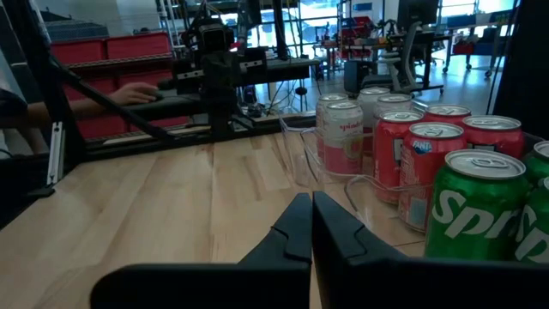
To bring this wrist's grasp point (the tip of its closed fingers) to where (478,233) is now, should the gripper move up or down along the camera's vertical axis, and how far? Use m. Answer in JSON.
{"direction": "down", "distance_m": 0.042}

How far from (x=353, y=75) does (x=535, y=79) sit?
9.943 ft

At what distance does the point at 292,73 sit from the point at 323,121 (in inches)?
26.63

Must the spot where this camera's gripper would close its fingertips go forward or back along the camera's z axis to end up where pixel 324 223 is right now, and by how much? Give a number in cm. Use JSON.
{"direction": "back", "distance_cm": 3.1}

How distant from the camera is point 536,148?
0.248 metres

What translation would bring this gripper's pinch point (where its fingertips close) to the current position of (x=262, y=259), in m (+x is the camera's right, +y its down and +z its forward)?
(-0.014, 0.003, -0.051)

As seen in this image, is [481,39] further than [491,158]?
Yes

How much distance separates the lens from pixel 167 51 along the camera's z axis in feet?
8.071

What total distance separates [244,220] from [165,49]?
2484mm

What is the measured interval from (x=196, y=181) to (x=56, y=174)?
13.25 inches

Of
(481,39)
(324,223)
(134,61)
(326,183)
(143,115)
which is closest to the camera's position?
(324,223)

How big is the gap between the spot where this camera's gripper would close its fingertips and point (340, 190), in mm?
362

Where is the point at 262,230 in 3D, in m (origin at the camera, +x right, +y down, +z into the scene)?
(-0.020, 0.101, 0.382)

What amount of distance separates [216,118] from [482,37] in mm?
5253

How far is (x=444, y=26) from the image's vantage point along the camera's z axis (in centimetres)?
431.1

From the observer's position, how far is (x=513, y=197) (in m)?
0.205

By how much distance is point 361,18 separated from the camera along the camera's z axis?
4463 millimetres

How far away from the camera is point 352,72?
4.171 metres

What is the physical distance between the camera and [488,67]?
169.87 inches

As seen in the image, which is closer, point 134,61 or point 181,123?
point 181,123

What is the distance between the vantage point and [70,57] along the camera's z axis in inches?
91.33

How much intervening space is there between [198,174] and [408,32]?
3416mm

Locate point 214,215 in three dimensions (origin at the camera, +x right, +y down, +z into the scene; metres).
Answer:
(-0.095, 0.091, 0.424)

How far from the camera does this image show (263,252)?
0.201 ft

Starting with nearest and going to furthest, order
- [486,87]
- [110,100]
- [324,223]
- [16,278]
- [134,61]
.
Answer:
1. [324,223]
2. [16,278]
3. [110,100]
4. [134,61]
5. [486,87]

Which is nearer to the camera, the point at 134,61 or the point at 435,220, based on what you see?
the point at 435,220

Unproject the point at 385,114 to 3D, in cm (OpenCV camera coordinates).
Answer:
(15.1, -5.8, 38.8)
